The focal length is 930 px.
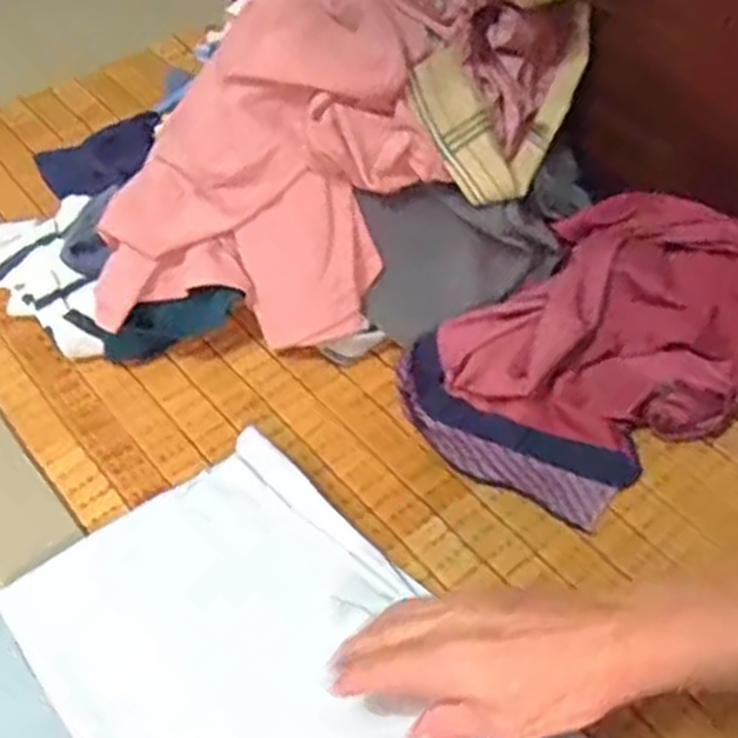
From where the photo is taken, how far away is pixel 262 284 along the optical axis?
2.400 feet

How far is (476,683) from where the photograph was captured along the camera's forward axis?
0.467 metres

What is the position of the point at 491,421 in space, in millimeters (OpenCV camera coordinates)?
(92, 39, 705)

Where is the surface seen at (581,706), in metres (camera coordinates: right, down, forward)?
(0.101, 0.161, 0.451)

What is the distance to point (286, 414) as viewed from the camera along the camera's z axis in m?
0.719

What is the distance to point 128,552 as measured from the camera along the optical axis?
62.8 cm

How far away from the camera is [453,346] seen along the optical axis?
71.5 centimetres

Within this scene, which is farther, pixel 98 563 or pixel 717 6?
pixel 717 6

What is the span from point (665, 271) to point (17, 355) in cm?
52.4

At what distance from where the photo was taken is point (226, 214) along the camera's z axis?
2.370 ft

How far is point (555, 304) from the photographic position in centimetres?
70.6

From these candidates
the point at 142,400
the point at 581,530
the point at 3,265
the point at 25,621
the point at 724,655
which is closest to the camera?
the point at 724,655

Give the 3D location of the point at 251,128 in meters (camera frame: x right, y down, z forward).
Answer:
(-0.091, -0.186, 0.713)

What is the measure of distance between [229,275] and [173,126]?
0.454 ft

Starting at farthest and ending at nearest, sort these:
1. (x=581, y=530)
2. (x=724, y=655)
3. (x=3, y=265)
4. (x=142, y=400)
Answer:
(x=3, y=265)
(x=142, y=400)
(x=581, y=530)
(x=724, y=655)

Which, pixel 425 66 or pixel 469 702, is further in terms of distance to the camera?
pixel 425 66

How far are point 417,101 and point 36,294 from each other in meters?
0.348

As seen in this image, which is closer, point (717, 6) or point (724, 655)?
point (724, 655)

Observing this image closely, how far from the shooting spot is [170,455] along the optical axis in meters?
0.690

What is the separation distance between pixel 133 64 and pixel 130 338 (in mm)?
459

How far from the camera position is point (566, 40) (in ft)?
2.461

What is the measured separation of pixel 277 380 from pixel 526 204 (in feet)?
0.807

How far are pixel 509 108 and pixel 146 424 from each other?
390 mm
